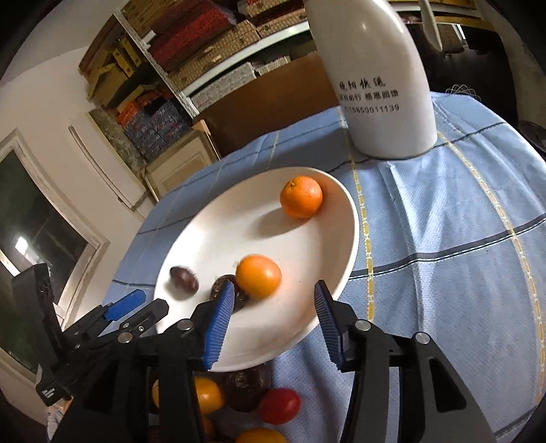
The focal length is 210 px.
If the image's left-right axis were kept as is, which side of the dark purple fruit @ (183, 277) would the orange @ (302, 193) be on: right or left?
right
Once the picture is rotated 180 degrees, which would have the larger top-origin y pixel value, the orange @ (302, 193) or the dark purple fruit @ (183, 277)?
the orange
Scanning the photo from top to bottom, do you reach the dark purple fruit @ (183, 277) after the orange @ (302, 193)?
yes
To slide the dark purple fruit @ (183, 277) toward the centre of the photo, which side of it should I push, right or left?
left
